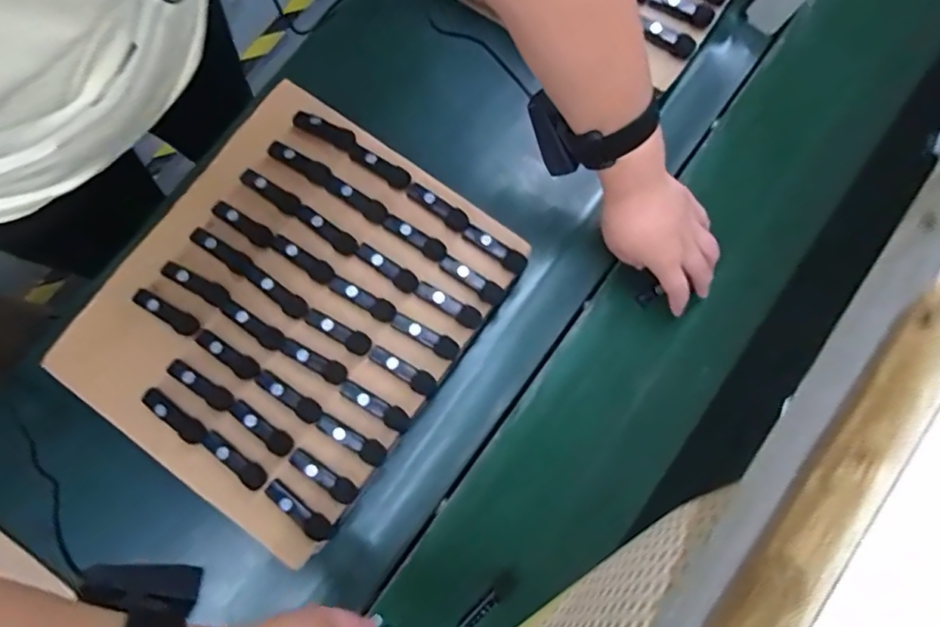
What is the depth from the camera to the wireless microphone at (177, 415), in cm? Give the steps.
Edges: (144, 394), (203, 440)
Real size parallel to the image plane ≈ 6.5 cm
Size in the image = √((203 − 144)² + (440 − 394)²) = 75 px
Focal length ≈ 550 px
Depth = focal length × real size / size in the image = 550 × 6.5 / 75 = 47.7 cm
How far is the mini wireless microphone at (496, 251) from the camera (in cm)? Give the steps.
Edges: (463, 229), (525, 268)
Real size parallel to the image plane ≈ 6.7 cm
Size in the image = √((525 − 463)² + (268 − 229)²) = 73 px
Depth = focal length × real size / size in the image = 550 × 6.7 / 73 = 50.5 cm
